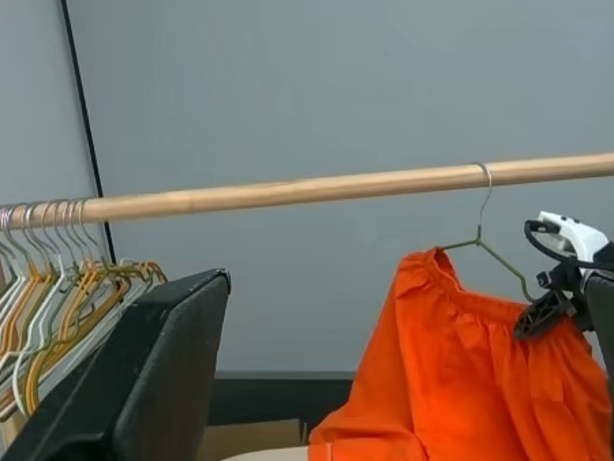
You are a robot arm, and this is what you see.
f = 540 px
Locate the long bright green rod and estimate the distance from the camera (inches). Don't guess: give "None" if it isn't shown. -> None
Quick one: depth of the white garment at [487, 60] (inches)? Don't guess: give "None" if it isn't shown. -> None
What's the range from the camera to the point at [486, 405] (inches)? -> 22.5
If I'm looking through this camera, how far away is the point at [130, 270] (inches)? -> 27.2
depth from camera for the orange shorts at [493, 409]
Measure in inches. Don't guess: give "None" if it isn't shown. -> 22.3
